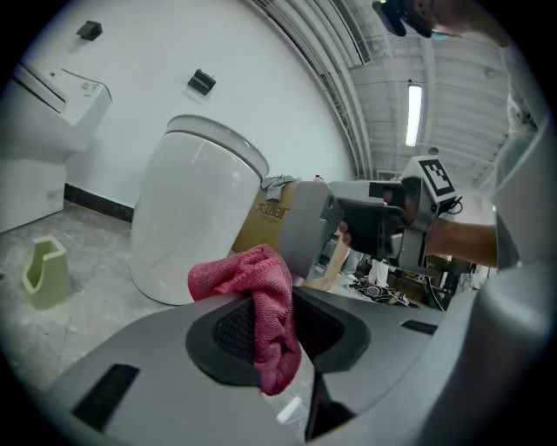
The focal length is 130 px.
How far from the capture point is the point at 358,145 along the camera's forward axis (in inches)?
89.50

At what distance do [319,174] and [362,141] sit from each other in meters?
1.432

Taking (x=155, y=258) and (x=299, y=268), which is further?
(x=155, y=258)

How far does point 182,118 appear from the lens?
0.194 m

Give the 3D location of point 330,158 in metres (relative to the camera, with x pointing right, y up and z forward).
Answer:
(0.939, 1.136, 2.070)

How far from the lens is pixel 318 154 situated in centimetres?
177.3

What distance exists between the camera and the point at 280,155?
1.292 m

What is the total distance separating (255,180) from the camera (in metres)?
0.323

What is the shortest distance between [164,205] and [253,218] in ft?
2.581

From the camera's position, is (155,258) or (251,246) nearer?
(155,258)

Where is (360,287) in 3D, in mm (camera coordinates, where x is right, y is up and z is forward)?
(890, -679, 1172)

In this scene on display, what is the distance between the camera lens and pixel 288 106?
116.6 centimetres

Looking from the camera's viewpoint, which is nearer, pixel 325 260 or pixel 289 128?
pixel 325 260

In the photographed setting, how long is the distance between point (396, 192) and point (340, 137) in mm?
2926

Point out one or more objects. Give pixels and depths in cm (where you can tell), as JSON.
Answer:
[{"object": "ceiling strip light", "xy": [413, 114]}, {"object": "pink cloth", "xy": [259, 283], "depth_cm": 8.4}]

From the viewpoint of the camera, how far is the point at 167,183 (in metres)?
0.201

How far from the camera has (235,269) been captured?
9.7 centimetres

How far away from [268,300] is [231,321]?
1.16 inches
